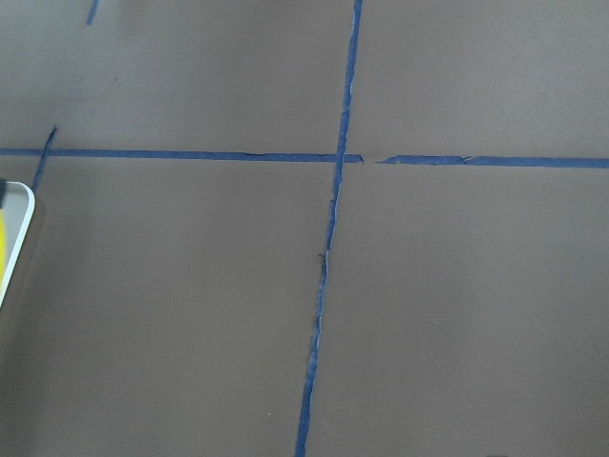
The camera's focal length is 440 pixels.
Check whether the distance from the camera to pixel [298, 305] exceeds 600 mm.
no

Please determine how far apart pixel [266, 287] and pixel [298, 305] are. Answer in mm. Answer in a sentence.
As the crow flies, pixel [266, 287] to pixel [298, 305] is 39 mm.

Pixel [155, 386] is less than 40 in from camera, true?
yes

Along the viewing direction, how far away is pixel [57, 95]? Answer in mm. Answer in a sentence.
Seen from the camera, pixel [57, 95] lies at a depth of 611 mm.

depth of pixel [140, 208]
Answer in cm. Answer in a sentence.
Looking through the camera, pixel [140, 208] is about 52.2 cm away.

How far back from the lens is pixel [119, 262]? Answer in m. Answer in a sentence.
The camera sees pixel [119, 262] at a depth of 0.506 m.

